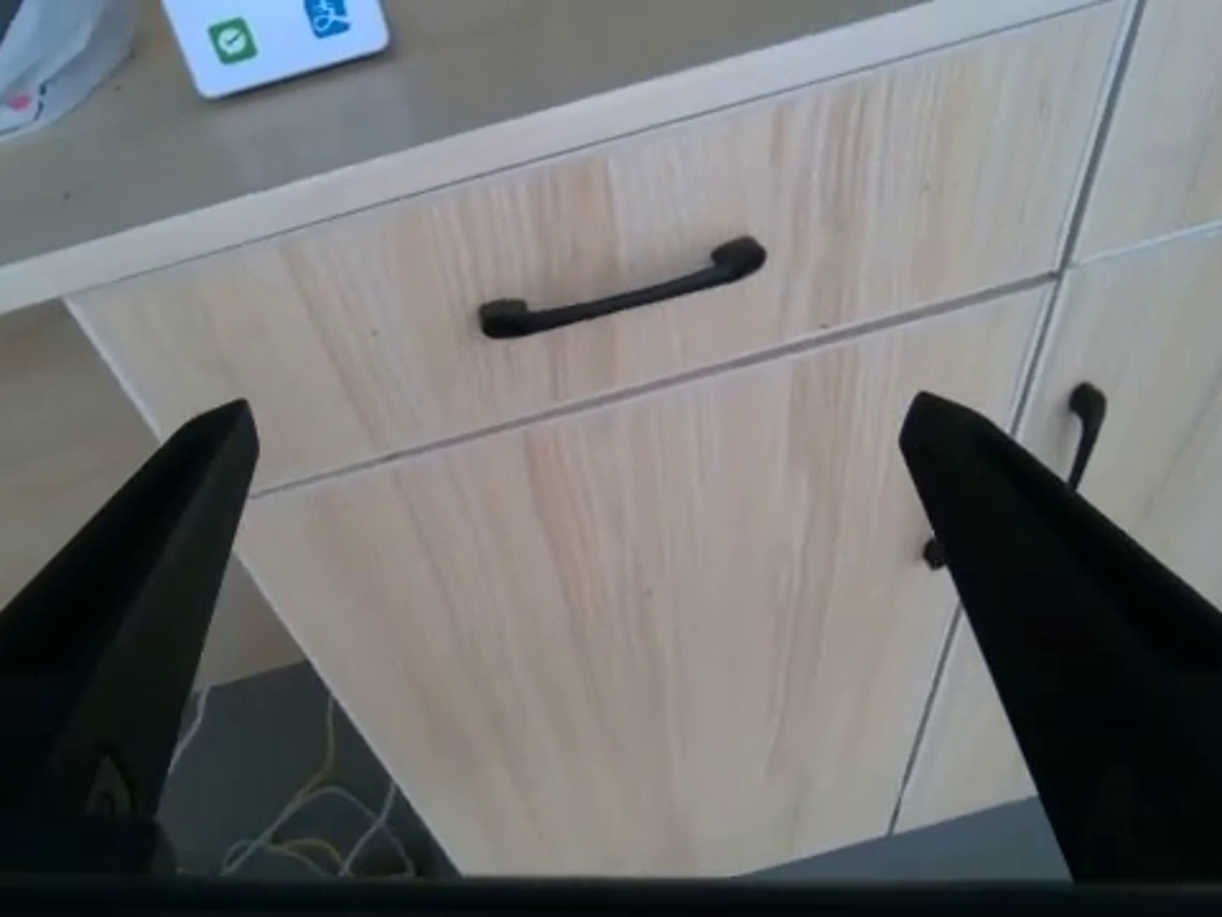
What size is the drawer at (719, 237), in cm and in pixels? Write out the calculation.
Physical span ≈ 46.1 cm
Edge pixels: (138, 399), (1087, 135)
Span in pixels = sqrt((1087 - 138)^2 + (399 - 135)^2) = 985 px
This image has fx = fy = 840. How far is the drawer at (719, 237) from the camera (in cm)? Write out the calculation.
Depth = focal length * physical span / span in pixels = 840 * 46.1 / 985 = 39.3 cm
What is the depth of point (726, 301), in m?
0.411
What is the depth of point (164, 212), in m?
0.340
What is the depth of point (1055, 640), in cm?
8.8
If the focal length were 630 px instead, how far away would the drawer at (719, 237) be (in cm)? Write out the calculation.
Depth = focal length * physical span / span in pixels = 630 * 46.1 / 985 = 29.5 cm
